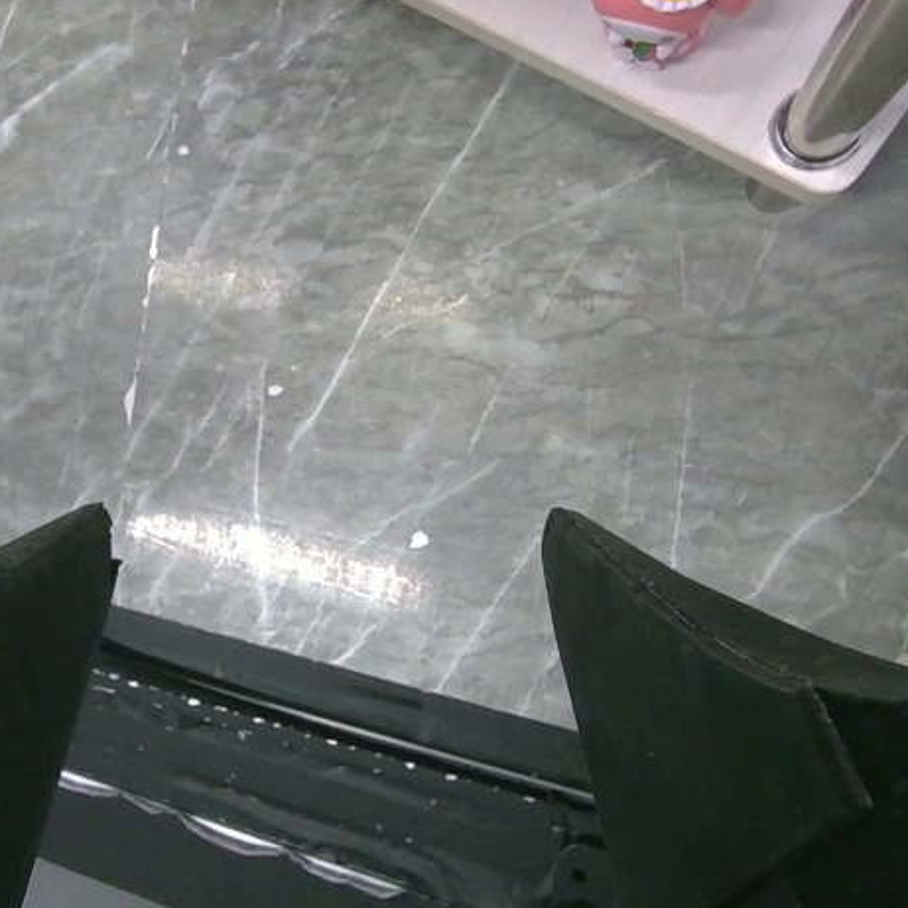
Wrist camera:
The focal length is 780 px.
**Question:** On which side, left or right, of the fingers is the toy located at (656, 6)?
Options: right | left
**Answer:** right

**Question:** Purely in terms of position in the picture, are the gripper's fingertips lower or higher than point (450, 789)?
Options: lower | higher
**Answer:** higher

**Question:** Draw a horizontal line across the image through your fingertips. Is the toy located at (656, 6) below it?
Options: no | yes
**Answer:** no

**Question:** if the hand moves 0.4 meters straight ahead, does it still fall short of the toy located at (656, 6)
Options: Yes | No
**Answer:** No

